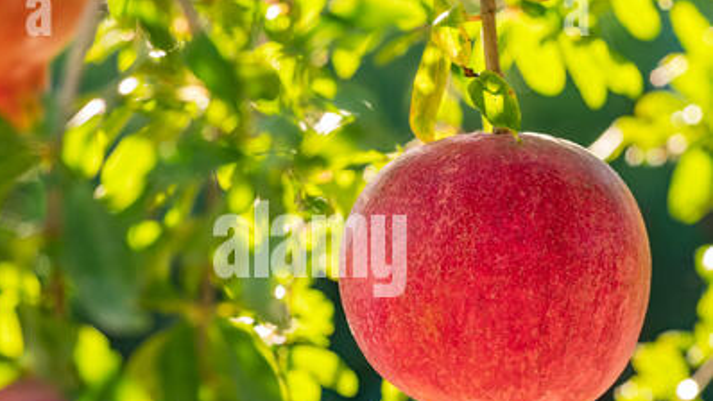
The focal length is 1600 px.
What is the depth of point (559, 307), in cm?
48.1
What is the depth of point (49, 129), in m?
0.438
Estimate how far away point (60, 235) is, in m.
0.417
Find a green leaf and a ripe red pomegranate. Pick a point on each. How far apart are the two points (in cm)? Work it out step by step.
Green leaf: pixel (99, 262), depth ≈ 40.7 cm
Ripe red pomegranate: pixel (498, 285), depth ≈ 47.8 cm
Offset across the image ≈ 11.1 cm
Depth offset = 47.8 - 40.7 = 7.1 cm
Total distance = √(offset across the image² + depth offset²) = √(11.1² + 7.1²) = 13.2 cm
